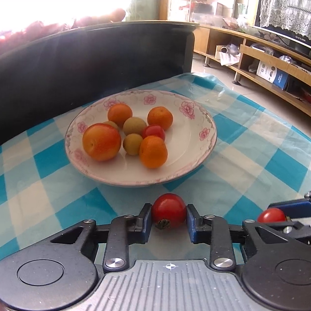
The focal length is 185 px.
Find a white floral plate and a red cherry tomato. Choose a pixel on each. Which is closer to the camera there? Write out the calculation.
White floral plate: pixel (188, 138), depth ≈ 22.3 cm
Red cherry tomato: pixel (169, 210), depth ≈ 13.6 cm
Comparison: 13.6 < 22.3
Answer: red cherry tomato
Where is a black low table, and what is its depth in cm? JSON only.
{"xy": [72, 62], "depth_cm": 22.7}
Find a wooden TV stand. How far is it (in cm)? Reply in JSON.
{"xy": [294, 69], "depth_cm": 70.3}
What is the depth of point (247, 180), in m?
0.194
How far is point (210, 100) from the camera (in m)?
0.306
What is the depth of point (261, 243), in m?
0.068
